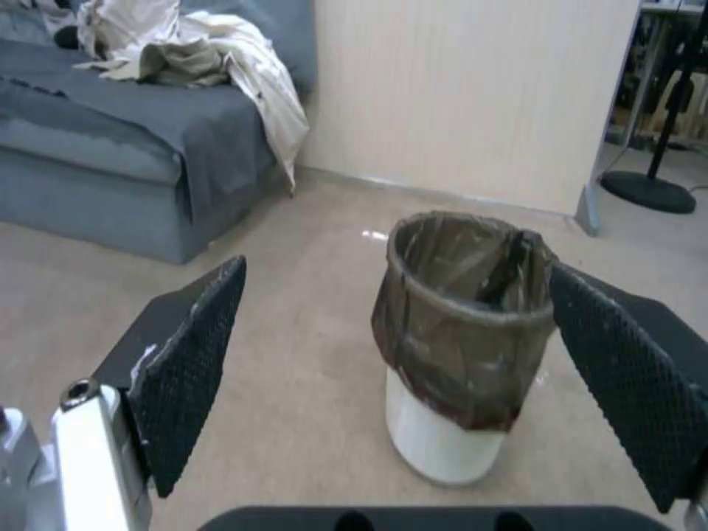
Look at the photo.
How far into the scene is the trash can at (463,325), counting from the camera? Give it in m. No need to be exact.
I'd say 0.42 metres.
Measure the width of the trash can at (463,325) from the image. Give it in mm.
Just about 225 millimetres.
